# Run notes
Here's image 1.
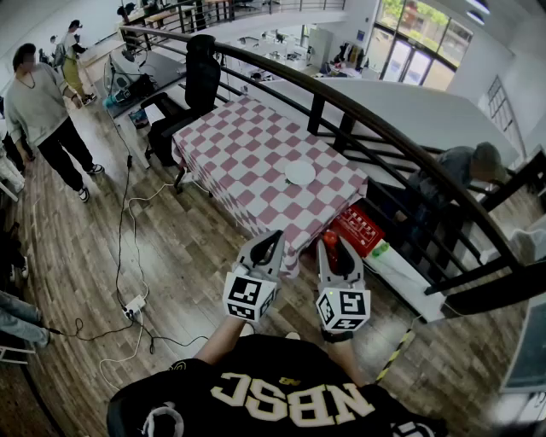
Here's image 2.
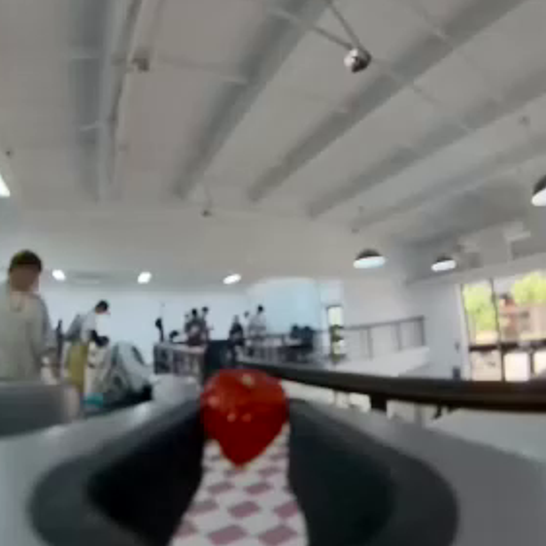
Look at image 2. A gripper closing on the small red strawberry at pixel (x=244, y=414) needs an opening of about 0.028 m.
